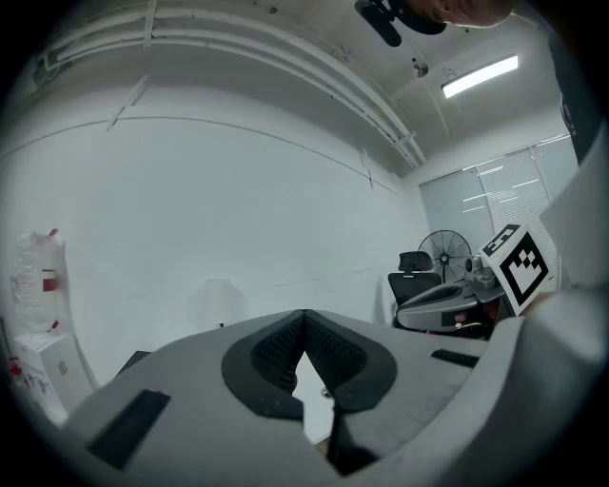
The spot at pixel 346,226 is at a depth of 1189 millimetres.
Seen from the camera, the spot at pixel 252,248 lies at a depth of 761 millimetres.
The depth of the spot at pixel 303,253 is 921 millimetres.
